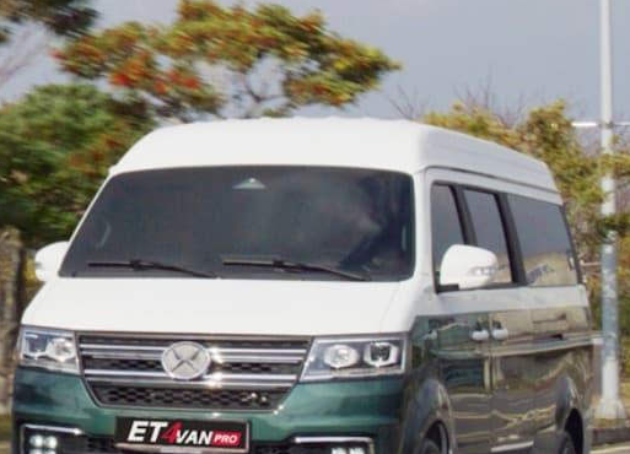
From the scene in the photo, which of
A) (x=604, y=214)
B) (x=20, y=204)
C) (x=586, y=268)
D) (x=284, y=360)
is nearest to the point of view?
(x=284, y=360)

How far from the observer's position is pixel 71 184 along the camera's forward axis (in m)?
20.1

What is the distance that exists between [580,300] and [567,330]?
0.68 m

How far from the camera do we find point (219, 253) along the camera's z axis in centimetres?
923

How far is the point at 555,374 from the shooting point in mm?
11556

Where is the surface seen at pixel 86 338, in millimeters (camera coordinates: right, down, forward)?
(-980, 477, 8808)

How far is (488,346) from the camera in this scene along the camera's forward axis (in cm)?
1007

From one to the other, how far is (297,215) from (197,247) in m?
0.49

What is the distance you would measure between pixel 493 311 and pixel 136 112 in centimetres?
1152

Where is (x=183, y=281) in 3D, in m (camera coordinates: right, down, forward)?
(-0.57, 0.24, 8.99)

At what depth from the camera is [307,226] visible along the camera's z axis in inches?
368

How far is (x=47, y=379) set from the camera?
8870mm

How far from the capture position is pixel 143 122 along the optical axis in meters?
21.3

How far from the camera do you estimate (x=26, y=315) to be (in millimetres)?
9061

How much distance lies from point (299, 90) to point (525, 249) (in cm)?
1045

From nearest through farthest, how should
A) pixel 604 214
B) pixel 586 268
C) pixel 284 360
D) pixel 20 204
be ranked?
pixel 284 360 → pixel 20 204 → pixel 604 214 → pixel 586 268

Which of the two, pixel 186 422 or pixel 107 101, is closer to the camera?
pixel 186 422

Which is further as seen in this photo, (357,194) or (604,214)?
(604,214)

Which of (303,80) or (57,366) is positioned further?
(303,80)

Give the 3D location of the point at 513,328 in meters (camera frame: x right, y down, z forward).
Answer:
(1.02, 0.52, 10.61)

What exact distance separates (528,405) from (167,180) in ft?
8.04

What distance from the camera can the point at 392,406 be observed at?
8.56 m

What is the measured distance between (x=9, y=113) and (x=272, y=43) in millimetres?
2849
